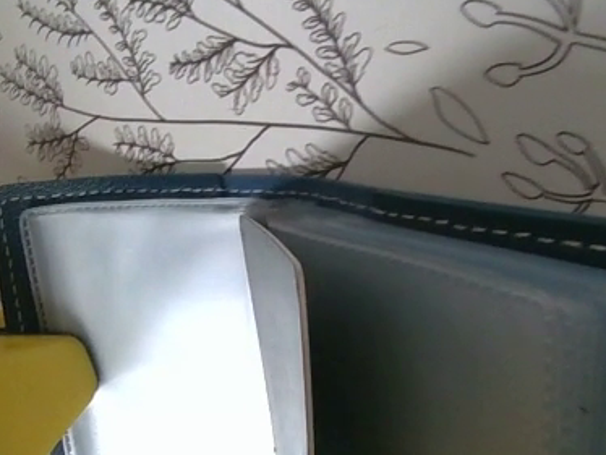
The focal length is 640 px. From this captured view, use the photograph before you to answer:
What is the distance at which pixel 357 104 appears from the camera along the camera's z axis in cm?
10.5

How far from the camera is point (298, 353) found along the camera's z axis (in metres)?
0.096

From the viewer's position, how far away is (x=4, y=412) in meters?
0.123

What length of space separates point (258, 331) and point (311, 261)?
0.027 meters

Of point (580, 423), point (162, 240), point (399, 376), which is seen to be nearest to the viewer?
point (580, 423)

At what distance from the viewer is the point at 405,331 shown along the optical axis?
0.286 feet

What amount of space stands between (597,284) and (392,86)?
45mm

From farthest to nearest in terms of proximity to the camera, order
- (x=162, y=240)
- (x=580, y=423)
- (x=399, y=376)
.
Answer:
(x=162, y=240) > (x=399, y=376) > (x=580, y=423)

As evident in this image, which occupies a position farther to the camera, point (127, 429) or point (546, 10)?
point (127, 429)

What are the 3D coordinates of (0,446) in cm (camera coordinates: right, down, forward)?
(-6.0, 4.3, 12.1)

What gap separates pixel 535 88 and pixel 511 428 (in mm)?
46

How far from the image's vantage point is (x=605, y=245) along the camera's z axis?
0.081 meters

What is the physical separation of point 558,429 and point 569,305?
15 mm

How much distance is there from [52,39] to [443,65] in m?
0.095

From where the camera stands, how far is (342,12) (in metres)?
0.103

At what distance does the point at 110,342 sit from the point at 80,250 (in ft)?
0.072

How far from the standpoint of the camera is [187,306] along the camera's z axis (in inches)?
5.09

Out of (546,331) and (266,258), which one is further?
(266,258)

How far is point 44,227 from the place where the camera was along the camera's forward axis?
0.454 ft

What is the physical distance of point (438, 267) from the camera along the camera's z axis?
0.082 m

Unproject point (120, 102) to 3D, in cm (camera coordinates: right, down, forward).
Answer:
(-3.9, -2.7, 13.8)

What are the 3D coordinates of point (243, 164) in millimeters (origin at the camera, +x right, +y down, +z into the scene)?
(-11, -12, 122)

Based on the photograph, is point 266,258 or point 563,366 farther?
point 266,258
